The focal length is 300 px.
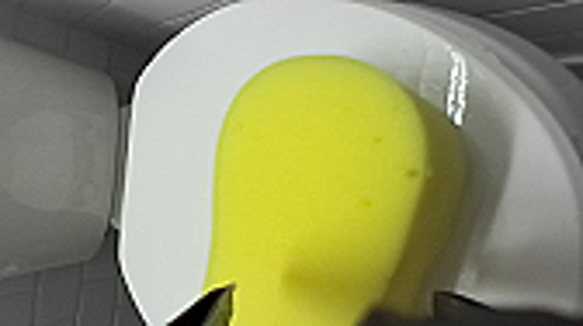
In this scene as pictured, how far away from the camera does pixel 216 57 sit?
0.944ft

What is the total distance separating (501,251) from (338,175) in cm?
7.7

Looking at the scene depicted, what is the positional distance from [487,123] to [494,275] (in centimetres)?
6.6

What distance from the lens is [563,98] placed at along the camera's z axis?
0.140 m

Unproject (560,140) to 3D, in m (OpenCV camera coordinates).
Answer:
(0.110, -0.010, 0.120)

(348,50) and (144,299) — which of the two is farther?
(144,299)

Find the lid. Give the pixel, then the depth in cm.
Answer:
[175,130], 34.1 cm

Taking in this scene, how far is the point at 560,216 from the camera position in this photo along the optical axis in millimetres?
115

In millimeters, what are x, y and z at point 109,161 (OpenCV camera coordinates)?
(-297, -8, 516)

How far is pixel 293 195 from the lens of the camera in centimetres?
13.4

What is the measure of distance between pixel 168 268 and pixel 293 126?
0.929 ft

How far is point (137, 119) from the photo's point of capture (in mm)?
401

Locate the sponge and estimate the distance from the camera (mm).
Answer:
[320, 192], 124 mm

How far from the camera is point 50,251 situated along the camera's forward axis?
19.17 inches

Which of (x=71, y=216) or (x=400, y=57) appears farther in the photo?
(x=71, y=216)

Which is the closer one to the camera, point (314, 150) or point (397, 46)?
point (314, 150)

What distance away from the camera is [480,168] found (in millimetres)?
133

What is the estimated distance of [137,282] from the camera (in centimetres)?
38.4

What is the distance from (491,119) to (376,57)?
70 mm
